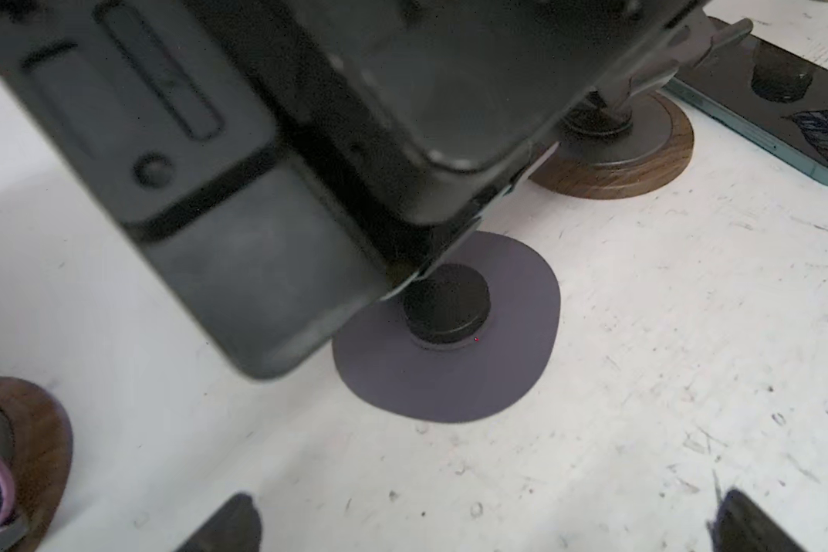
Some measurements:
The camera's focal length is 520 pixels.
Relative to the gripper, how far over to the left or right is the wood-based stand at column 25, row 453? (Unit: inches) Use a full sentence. The off-center distance of the wood-based stand at column 25, row 453 from the gripper centerline is 5.5 inches left.
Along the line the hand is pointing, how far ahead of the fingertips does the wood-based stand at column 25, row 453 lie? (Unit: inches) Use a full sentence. Measured along the approach axis, the fingertips are short of the wood-based stand at column 25, row 453 by 1.9 inches.
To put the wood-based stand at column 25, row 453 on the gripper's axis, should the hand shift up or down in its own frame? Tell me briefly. You'd move down.
